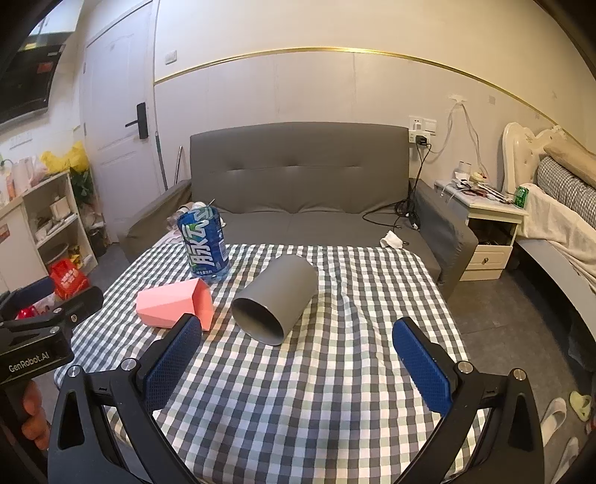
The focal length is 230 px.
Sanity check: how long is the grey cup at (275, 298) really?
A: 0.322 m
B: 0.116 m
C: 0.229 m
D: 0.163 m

B

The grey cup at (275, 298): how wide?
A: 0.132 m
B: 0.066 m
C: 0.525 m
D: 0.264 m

B

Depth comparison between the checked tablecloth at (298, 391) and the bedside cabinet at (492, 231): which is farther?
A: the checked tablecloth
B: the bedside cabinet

B

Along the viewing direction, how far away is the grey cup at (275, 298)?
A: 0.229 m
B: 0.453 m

A

